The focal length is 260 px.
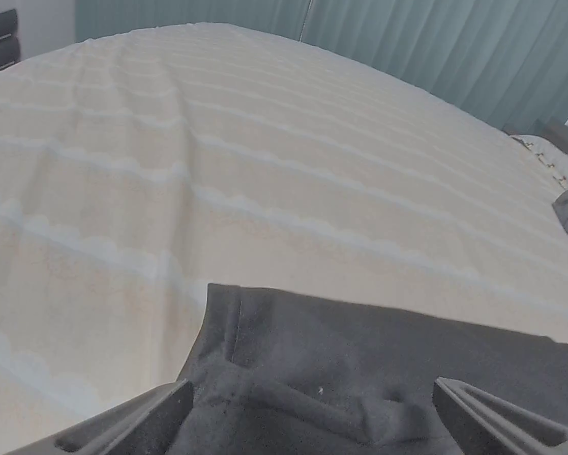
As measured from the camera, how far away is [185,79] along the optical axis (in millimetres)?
361

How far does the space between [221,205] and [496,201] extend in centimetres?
40.7

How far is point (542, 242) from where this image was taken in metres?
0.296

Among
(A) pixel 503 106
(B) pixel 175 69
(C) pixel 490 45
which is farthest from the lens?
(A) pixel 503 106

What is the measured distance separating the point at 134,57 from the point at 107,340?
0.511 metres

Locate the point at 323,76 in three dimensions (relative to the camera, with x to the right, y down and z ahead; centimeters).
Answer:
(8.5, -35.4, 57.4)

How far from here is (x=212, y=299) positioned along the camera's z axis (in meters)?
0.130

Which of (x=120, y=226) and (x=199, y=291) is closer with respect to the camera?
(x=199, y=291)

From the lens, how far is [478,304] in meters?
0.174

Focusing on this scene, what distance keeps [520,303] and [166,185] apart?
0.328 m

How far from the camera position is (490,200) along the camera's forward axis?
331 millimetres

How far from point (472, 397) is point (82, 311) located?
17.6cm

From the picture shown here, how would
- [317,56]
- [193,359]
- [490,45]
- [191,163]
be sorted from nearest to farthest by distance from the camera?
[193,359], [191,163], [317,56], [490,45]

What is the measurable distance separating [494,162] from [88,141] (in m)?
0.747

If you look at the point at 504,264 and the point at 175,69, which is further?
the point at 175,69

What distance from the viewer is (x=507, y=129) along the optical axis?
1.263m

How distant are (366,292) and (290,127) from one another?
0.735 feet

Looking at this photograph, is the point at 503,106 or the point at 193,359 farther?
the point at 503,106

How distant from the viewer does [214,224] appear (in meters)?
0.175

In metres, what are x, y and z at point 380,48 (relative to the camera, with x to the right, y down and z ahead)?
(0.494, -0.982, 1.229)

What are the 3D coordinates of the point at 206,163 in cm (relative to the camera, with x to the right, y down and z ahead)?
(-6.6, -5.4, 22.0)

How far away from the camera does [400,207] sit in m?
0.241

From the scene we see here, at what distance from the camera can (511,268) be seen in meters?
0.221
